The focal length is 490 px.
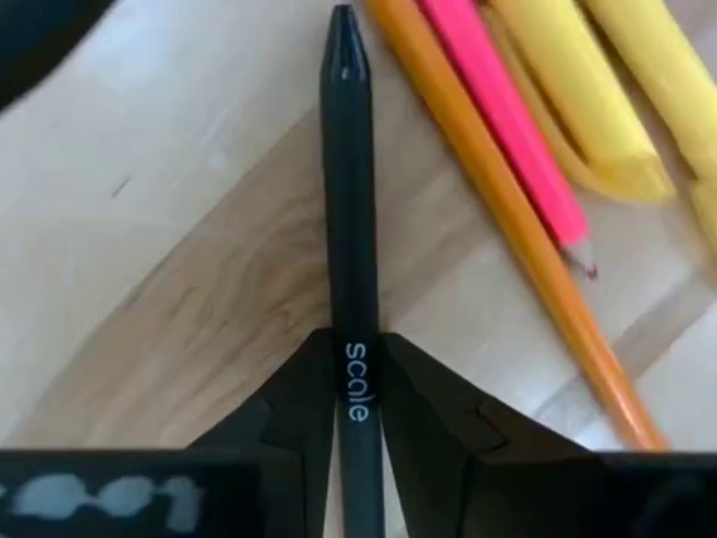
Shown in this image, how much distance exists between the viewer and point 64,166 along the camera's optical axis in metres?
0.08

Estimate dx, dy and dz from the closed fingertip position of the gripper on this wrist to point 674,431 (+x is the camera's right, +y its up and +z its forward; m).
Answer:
(0.069, -0.015, 0.001)

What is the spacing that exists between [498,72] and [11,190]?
85 mm

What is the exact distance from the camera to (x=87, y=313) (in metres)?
0.08

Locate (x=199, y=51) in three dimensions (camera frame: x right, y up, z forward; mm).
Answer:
(-25, 35, 75)

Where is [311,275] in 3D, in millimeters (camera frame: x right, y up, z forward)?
(-9, -1, 89)

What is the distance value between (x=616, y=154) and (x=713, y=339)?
0.162 ft

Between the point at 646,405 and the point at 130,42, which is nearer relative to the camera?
the point at 130,42

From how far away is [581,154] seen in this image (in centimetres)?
8.9

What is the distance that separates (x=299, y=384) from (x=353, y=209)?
0.100 feet

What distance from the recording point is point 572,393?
103 millimetres

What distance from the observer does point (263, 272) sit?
8.7cm

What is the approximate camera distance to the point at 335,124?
0.257 ft

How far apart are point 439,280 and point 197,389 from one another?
0.05 m

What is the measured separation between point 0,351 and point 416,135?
0.284ft

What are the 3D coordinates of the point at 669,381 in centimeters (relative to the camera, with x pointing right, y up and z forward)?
(6.5, -2.4, 10.7)

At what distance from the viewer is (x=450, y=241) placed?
9.2 centimetres

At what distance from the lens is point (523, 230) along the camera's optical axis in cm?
8.9

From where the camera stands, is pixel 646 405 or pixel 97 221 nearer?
pixel 97 221

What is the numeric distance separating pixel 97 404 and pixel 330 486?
0.05 m

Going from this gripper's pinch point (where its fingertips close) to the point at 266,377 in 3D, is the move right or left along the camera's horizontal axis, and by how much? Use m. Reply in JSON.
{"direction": "left", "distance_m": 0.018}

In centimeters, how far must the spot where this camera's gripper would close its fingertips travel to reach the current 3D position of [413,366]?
2.4

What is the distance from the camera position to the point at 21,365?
0.09 m

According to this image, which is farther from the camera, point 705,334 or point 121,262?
point 705,334
